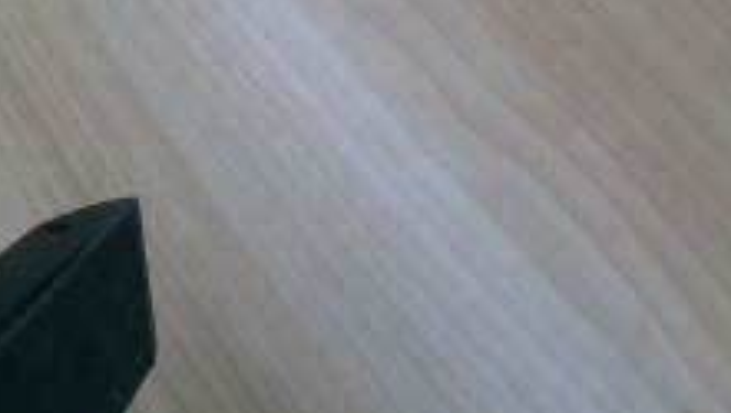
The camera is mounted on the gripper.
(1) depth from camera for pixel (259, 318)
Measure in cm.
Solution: It's about 16.5 centimetres away.
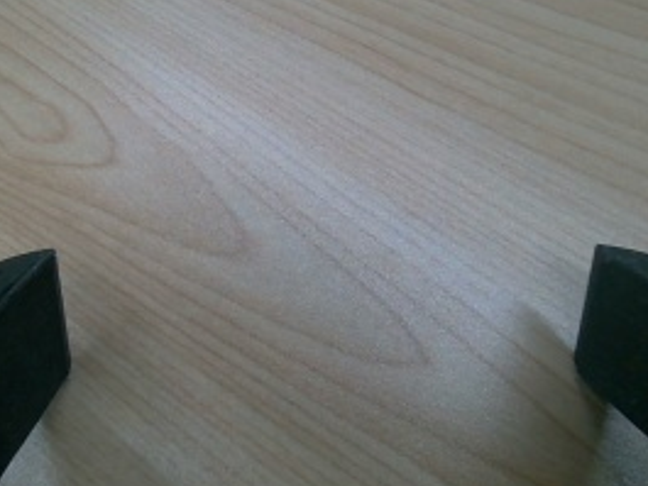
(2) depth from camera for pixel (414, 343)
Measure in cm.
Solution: It's about 10.2 centimetres away.
